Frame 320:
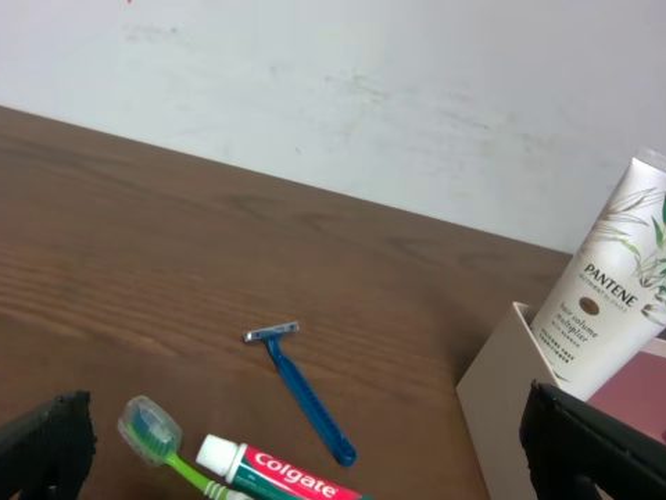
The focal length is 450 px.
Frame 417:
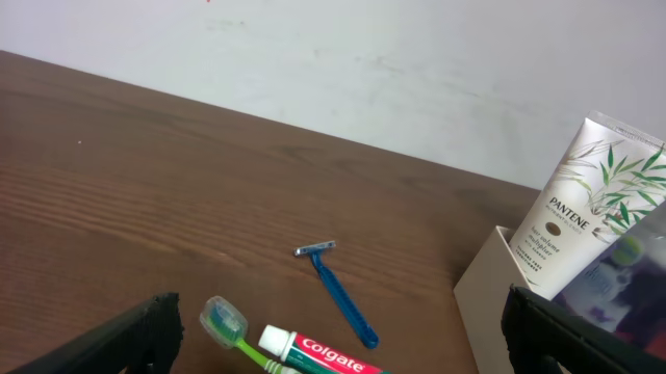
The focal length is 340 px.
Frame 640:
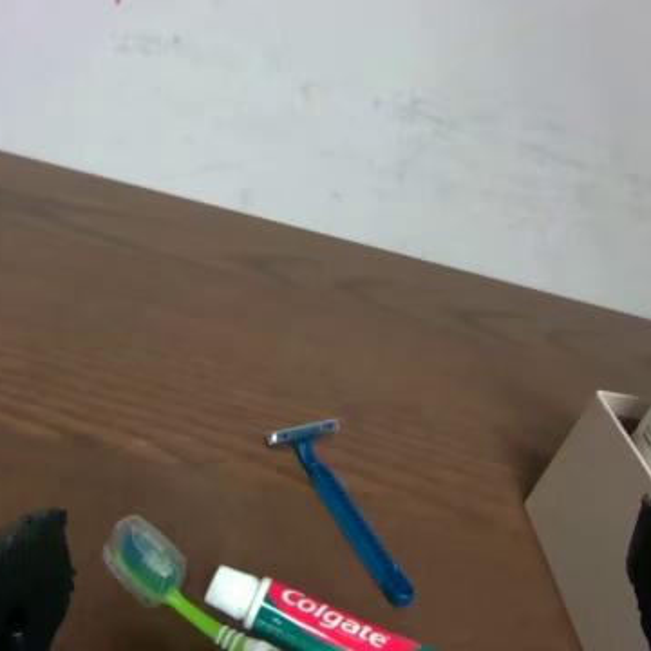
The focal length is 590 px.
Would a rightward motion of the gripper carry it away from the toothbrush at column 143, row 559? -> Yep.
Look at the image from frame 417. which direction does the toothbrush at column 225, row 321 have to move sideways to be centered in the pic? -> right
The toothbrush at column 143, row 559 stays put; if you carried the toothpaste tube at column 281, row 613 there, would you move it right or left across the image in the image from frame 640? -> left
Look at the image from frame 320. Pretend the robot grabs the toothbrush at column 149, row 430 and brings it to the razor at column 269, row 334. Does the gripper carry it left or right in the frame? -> right
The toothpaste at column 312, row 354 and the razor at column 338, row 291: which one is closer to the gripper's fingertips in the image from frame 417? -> toothpaste
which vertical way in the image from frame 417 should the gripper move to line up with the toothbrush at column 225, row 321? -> down
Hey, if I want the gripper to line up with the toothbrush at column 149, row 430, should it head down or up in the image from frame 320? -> down
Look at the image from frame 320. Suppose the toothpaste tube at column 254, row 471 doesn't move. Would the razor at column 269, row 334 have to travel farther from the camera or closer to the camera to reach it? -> closer
